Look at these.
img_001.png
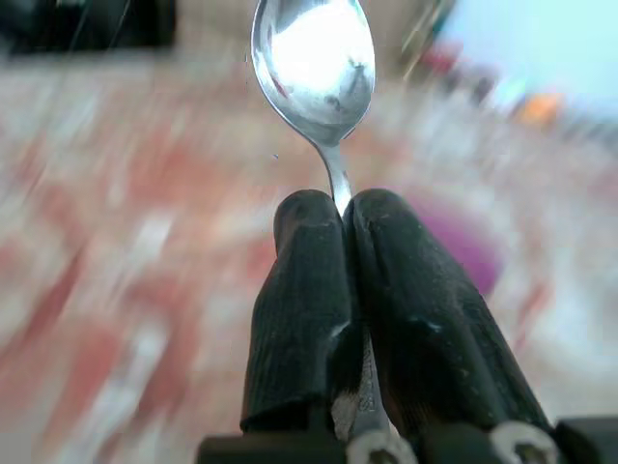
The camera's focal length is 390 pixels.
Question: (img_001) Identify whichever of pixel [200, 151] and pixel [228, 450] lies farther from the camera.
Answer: pixel [200, 151]

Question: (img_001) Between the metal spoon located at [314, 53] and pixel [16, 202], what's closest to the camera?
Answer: metal spoon located at [314, 53]

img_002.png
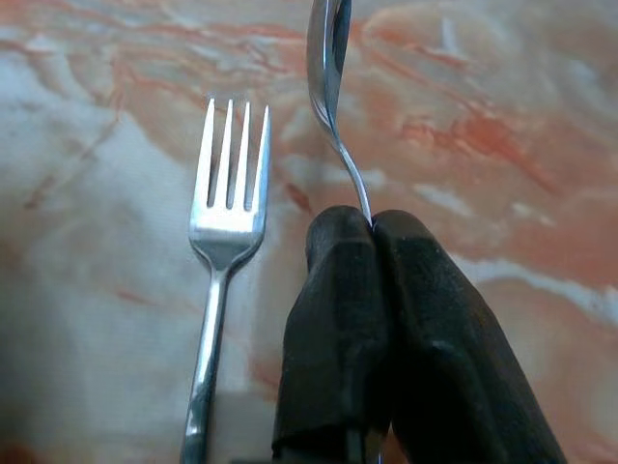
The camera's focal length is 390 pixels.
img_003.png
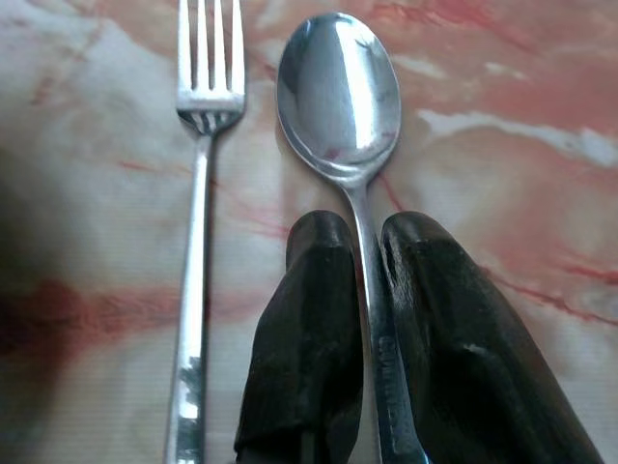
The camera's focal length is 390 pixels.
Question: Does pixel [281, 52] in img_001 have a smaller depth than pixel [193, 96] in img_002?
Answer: yes

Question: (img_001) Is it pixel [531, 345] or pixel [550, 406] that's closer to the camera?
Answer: pixel [550, 406]

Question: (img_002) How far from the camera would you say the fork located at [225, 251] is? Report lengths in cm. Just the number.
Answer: 11.7

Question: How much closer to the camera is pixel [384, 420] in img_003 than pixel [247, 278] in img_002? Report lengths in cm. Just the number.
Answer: 2.8

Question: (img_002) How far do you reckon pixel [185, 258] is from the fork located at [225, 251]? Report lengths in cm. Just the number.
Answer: 1.2

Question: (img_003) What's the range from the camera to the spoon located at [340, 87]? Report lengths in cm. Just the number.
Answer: 13.2

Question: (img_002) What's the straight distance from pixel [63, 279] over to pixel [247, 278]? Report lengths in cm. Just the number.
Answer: 5.1

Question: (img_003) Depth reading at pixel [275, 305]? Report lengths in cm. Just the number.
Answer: 7.6

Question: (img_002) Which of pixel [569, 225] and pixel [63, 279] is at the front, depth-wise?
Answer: pixel [63, 279]

